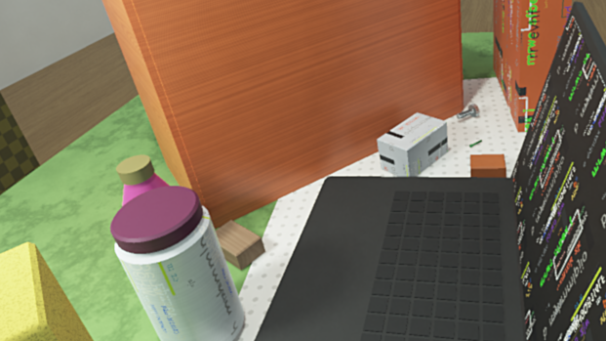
<question>does the jar at pixel column 179, row 271 exceed 0.5 m in distance from the camera
Reply YES or NO.</question>
<answer>NO</answer>
<question>how far between the jar at pixel column 179, row 271 and the block at pixel column 239, row 244
Report lengths in m.</question>
<answer>around 0.140 m</answer>
<question>Depth to the block at pixel column 239, row 244, please. Report lengths in m.</question>
<answer>around 0.526 m</answer>
<question>Estimate the real-world distance between the laptop at pixel column 502, row 259 and the point at column 469, row 48. Report lengths in m.</question>
<answer>around 0.549 m</answer>
<question>The laptop at pixel column 502, row 259 vs the point at column 453, row 61: is the first one farther from the camera? Reply YES or NO.</question>
<answer>NO</answer>
